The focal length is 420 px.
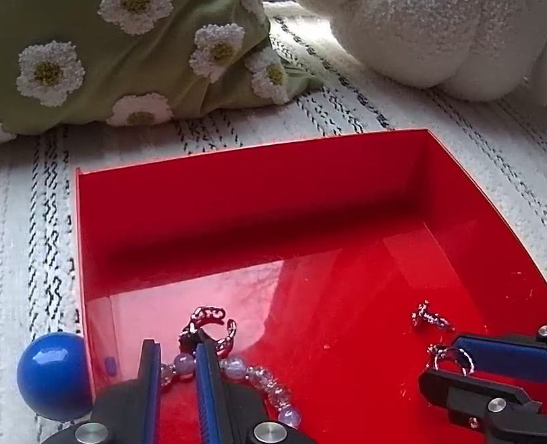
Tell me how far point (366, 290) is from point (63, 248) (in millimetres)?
170

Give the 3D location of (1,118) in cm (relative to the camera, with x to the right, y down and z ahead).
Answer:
(-18.2, -7.6, 23.5)

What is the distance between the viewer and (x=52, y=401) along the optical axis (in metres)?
0.120

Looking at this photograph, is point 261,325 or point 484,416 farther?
point 261,325

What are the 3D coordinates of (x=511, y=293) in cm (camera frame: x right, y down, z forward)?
(13.0, 3.4, 19.4)

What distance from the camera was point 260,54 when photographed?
12.28 inches

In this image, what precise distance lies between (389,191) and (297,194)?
0.067 meters

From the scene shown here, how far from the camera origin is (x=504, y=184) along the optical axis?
31.1 cm

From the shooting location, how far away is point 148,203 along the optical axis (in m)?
0.197

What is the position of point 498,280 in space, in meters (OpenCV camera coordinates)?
(0.126, 0.029, 0.203)

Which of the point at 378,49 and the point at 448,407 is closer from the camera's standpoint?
the point at 448,407

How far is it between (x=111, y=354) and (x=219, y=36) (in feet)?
0.700

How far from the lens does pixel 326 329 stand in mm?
200

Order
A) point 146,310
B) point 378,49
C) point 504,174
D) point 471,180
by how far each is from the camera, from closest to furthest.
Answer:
point 146,310, point 471,180, point 504,174, point 378,49

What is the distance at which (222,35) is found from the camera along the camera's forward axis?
0.264m

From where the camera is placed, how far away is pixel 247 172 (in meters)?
0.210

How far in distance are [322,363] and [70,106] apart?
22.2cm

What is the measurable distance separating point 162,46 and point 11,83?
0.106 m

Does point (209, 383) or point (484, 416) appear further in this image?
point (484, 416)

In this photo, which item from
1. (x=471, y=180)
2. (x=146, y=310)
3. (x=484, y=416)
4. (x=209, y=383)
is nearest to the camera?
(x=209, y=383)

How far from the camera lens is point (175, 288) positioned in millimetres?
203

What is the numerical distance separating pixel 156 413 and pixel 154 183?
0.430ft

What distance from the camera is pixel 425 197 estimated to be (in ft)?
0.840
